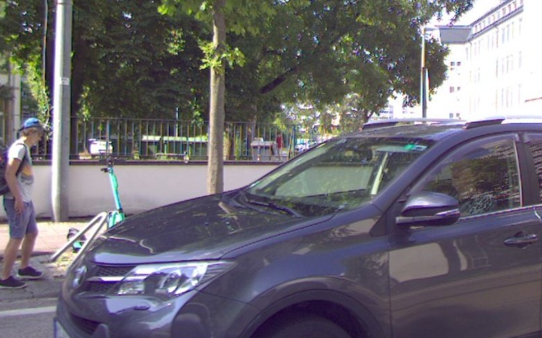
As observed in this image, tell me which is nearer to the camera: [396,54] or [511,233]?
[511,233]

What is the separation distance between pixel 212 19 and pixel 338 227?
20.0 feet

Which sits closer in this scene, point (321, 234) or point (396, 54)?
point (321, 234)

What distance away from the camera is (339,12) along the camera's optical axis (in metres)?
23.8

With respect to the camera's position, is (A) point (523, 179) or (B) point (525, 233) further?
(A) point (523, 179)

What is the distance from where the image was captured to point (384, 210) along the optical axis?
3.45m

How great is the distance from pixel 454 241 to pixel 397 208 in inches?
15.1

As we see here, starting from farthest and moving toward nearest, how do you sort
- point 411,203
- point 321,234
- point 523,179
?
point 523,179, point 411,203, point 321,234

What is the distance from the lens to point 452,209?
135 inches

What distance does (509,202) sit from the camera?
4017 mm

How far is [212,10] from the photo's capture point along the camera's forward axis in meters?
8.81

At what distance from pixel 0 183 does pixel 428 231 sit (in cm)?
514

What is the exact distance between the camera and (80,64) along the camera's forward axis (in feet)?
76.4

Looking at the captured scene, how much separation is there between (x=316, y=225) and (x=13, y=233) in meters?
5.22

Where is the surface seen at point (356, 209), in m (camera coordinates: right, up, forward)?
(0.45, -0.20, 3.47)

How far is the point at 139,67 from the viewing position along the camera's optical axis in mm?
20563

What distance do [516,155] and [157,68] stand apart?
18.0 metres

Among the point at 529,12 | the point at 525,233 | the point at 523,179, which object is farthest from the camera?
the point at 529,12

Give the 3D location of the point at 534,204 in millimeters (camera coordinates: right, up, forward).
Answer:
(1532, -200, 3875)

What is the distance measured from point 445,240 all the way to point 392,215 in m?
0.33

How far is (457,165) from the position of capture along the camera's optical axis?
12.0ft

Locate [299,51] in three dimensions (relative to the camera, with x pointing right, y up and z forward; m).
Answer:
(0.96, 3.64, 21.73)

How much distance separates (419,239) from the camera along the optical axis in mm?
3455
